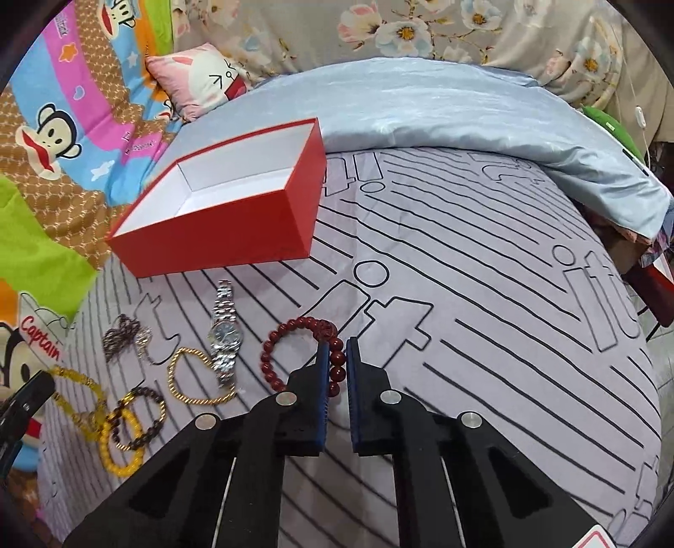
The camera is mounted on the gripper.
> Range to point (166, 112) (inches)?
21 in
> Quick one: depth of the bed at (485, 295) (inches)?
6 in
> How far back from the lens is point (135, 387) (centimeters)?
16 cm
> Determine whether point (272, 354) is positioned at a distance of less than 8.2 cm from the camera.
no
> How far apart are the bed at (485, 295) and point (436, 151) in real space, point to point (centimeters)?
23 cm
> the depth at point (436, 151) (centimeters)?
30 cm
